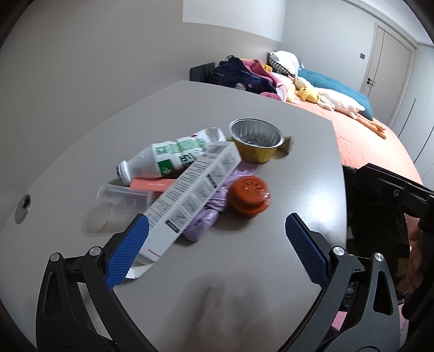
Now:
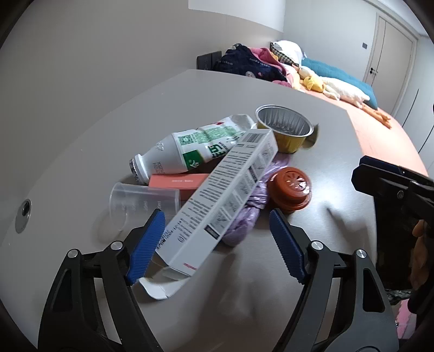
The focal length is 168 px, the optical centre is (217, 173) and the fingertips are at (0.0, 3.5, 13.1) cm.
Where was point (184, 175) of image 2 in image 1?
[159, 180]
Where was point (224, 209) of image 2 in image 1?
[183, 208]
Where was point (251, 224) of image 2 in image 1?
[208, 223]
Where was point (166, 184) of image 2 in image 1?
[144, 186]
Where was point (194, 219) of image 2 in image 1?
[158, 214]
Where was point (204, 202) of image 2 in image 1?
[167, 201]
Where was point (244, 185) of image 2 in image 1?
[202, 189]
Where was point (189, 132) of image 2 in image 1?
[165, 144]
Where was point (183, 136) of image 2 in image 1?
[159, 146]
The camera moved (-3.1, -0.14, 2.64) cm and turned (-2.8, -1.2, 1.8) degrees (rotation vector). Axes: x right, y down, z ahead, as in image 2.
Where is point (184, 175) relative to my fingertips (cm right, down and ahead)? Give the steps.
In image 1: (159, 180)
Lens distortion: too large to triangulate
Depth ≈ 15.6 cm
Right of the camera = (x − centre x) × depth ÷ focal length = (184 − 217) × 15.6 ÷ 168 = -3.1 cm
Down from the camera = (y − centre y) × depth ÷ focal length = (175 − 173) × 15.6 ÷ 168 = 0.2 cm
From the fingertips = (right, down, depth) − fingertips = (-3.1, 0.2, 15.6) − (0.0, 3.5, 13.1) = (-3.1, -3.3, 2.5) cm
If I closed now, would that point be between the fingertips? no
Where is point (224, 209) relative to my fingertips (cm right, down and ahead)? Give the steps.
In image 1: (183, 208)
Lens distortion: small
With the camera's turn undone = (183, 208) rotated by (2.8, 1.2, -1.8) degrees = (188, 200)
Disparity in x = 188 − 224 = -36 px
Pixels from centre = 188 − 217 = -29 px
Depth = (focal length × move right − pixels from centre × move ahead) ÷ disparity = (168 × (-3.1) − (-29) × 2.64) ÷ (-36) = (-520.8 − (-76.56)) ÷ (-36) = -444.24 ÷ (-36) = 12.3 cm
Right of the camera = (x − centre x) × depth ÷ focal length = (224 − 217) × 12.3 ÷ 168 = 0.5 cm
Down from the camera = (y − centre y) × depth ÷ focal length = (209 − 173) × 12.3 ÷ 168 = 2.6 cm
From the fingertips = (right, down, depth) − fingertips = (0.5, 2.6, 12.3) − (0.0, 3.5, 13.1) = (0.5, -0.9, -0.8) cm
If I closed now, would that point be between the fingertips? yes
